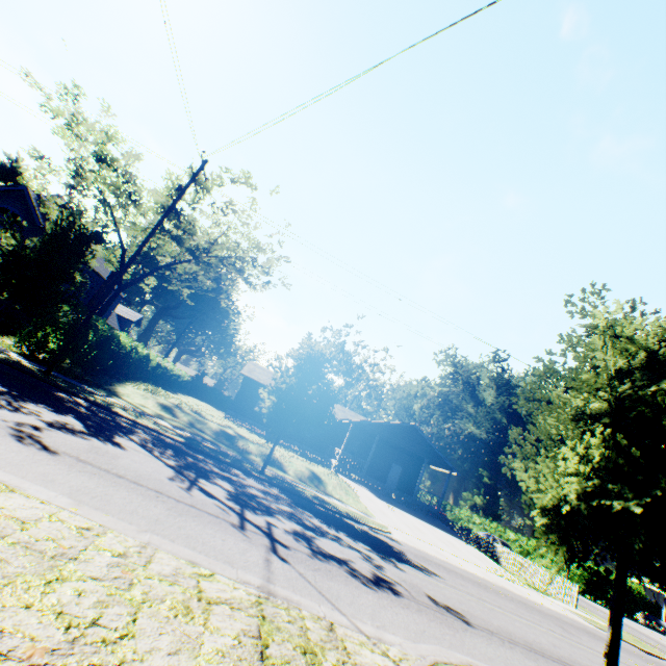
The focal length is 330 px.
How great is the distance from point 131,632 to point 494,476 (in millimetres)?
76726

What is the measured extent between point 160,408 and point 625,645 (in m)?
25.2

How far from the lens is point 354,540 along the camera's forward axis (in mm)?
10242

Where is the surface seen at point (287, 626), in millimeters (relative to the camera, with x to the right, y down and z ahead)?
(-536, 3483, 3945)

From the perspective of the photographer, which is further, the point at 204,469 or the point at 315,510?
the point at 315,510

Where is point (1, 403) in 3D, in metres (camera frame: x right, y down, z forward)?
(-7.27, 1.54, 7.30)

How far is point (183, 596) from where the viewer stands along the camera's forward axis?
3.56 meters

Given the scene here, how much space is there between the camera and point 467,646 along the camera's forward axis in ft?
20.1

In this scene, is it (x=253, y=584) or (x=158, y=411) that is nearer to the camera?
(x=253, y=584)

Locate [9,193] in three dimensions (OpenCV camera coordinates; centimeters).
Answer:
(-2383, -1032, 2456)

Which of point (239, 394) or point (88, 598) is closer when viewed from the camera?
point (88, 598)

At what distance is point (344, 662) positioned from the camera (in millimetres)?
3777

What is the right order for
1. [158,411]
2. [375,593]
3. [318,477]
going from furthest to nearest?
[318,477], [158,411], [375,593]

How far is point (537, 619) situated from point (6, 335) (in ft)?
90.3

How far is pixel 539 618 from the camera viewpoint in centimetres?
1172

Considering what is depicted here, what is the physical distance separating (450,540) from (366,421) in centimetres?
1015

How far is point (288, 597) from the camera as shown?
15.4 feet

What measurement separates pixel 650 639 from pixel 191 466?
33445 mm

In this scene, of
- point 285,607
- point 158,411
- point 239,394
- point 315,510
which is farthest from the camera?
point 239,394

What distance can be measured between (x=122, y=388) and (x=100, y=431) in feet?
38.1

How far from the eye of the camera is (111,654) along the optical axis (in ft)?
8.21

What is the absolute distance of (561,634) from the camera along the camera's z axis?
428 inches

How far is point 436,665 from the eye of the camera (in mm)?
4578
